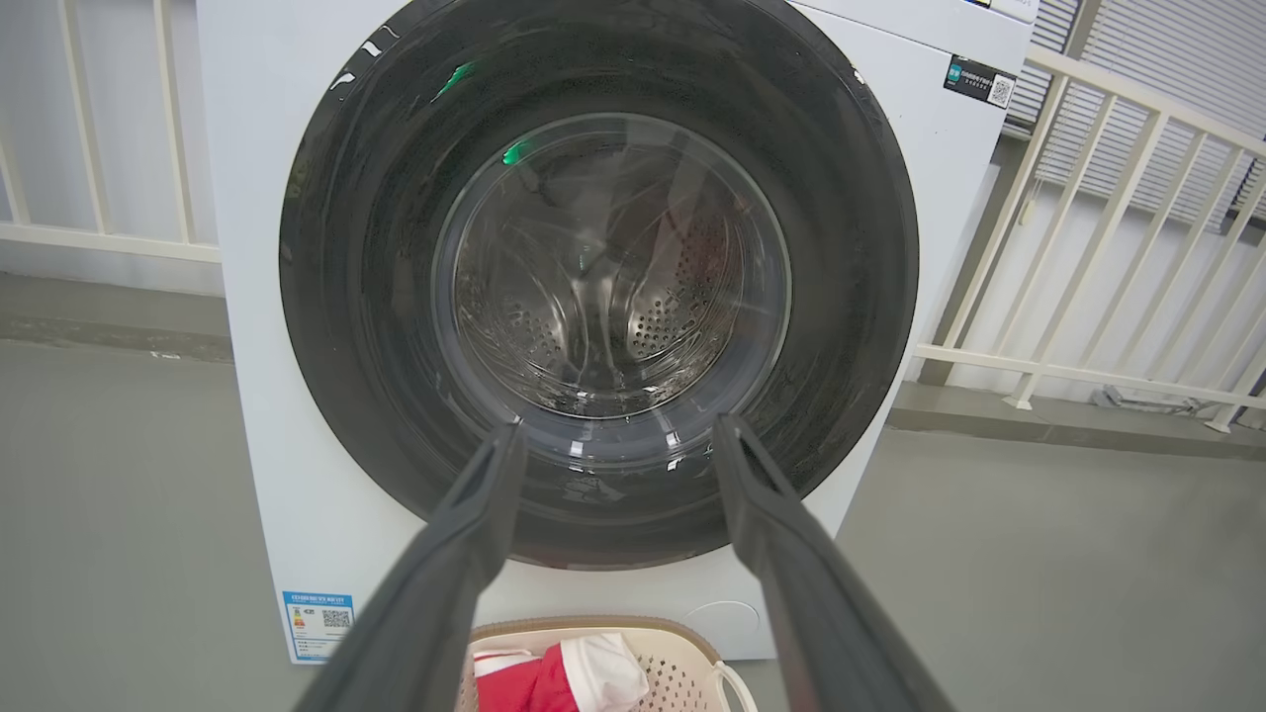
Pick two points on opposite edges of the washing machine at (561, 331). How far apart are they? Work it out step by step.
Real size ≈ 50.0 cm
Edge pixels: (231, 331), (918, 331)
Apparent size = 918 − 231 = 687 px
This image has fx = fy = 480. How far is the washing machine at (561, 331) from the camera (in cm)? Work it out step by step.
Depth = focal length × real size / apparent size = 480 × 50.0 / 687 = 34.9 cm
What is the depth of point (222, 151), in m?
0.284
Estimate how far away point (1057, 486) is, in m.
1.029
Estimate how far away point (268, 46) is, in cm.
26.4
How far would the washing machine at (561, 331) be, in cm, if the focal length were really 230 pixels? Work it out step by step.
Depth = focal length × real size / apparent size = 230 × 50.0 / 687 = 16.7 cm
